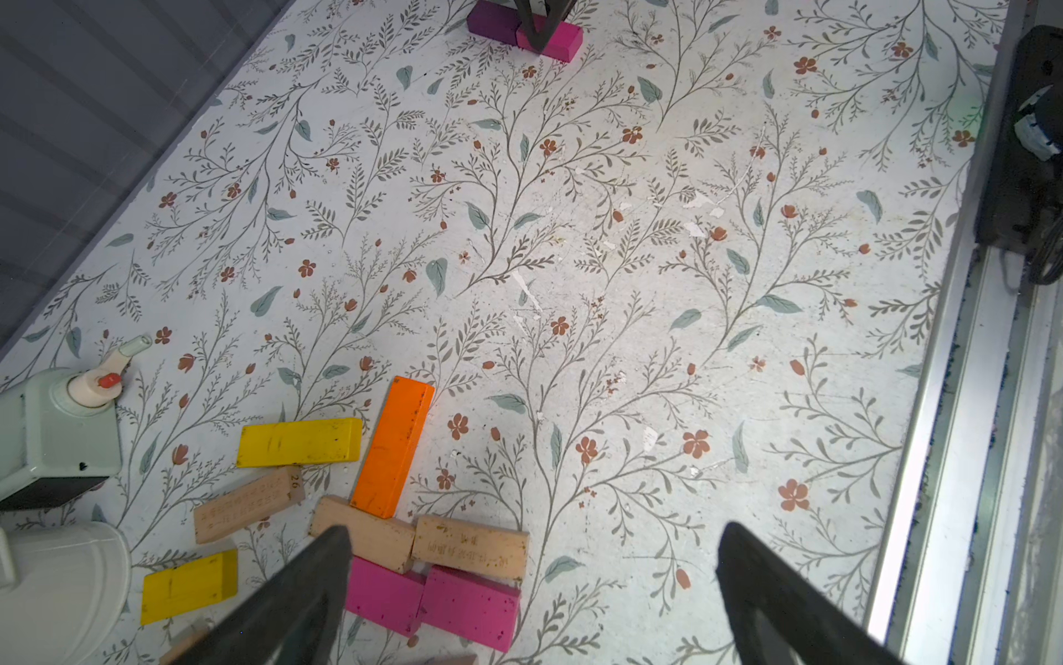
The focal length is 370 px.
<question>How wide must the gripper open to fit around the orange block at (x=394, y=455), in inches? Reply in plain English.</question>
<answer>The real width of the orange block at (x=394, y=455) is roughly 1.3 in.</answer>
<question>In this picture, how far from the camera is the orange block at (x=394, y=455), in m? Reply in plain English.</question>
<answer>The camera is separated from the orange block at (x=394, y=455) by 0.263 m.</answer>
